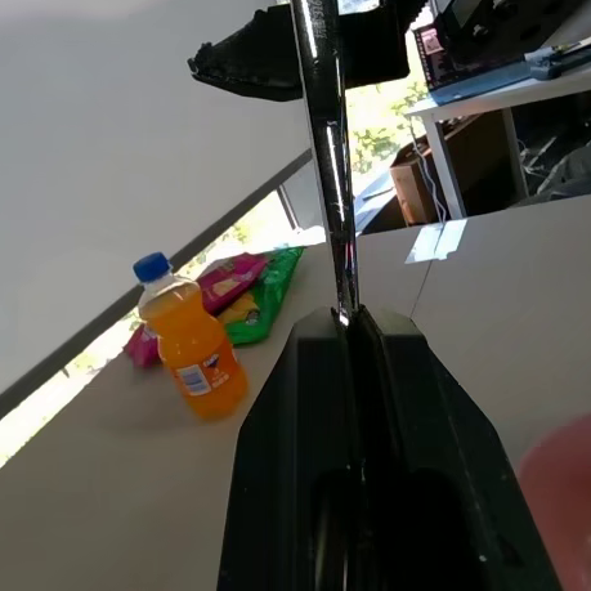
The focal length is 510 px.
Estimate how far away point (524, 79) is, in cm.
112.9
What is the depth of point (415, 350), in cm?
7.3
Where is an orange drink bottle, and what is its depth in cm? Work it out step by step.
Position in the image: (191, 354)
Endpoints: (159, 350), (217, 320)
Span in pixels = sqrt((217 - 159)^2 + (350 - 320)^2) = 65 px
Physical span ≈ 5.9 cm
Distance = focal length * physical span / span in pixels = 510 * 5.9 / 65 = 46.3 cm
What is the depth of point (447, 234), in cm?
64.1
